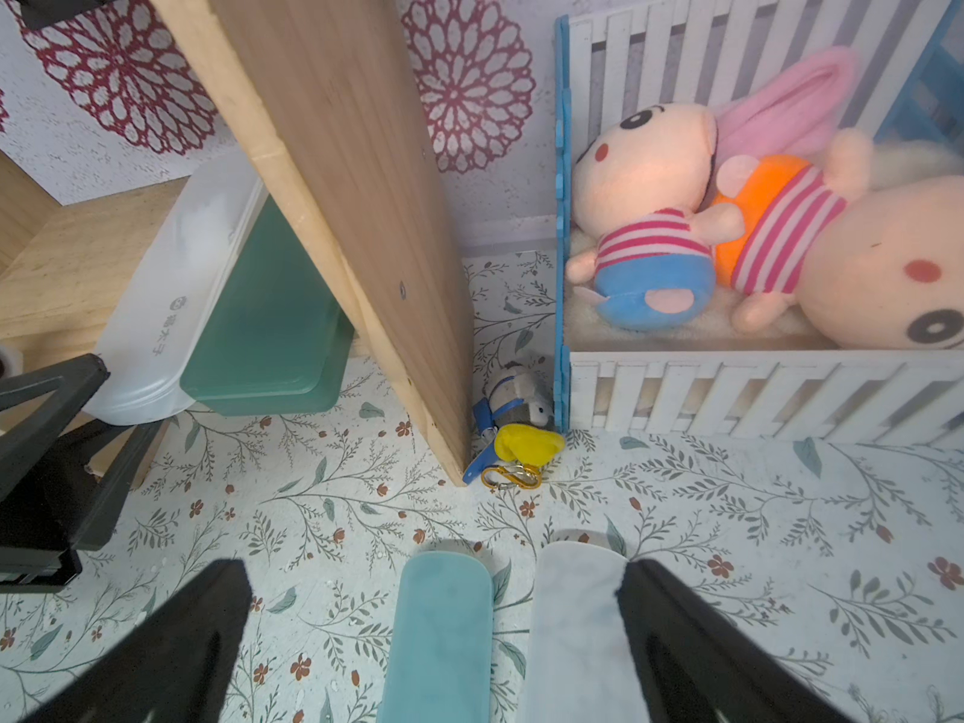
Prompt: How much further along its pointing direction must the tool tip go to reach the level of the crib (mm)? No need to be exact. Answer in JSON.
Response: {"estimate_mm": 167}

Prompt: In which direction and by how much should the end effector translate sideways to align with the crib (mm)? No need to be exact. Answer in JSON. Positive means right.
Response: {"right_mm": 269}

